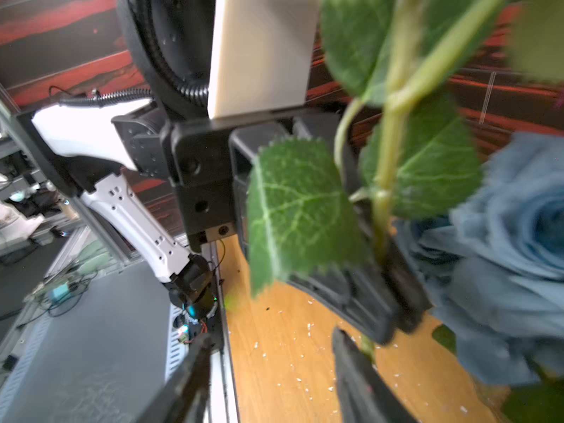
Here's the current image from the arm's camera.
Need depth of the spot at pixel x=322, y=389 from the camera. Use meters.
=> 0.396 meters
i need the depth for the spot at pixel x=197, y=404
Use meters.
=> 0.082 meters
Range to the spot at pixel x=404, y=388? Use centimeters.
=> 37.9 centimeters
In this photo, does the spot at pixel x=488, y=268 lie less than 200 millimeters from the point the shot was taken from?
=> Yes
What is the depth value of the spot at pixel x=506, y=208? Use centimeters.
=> 11.3 centimeters
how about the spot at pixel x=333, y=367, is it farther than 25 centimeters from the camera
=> Yes
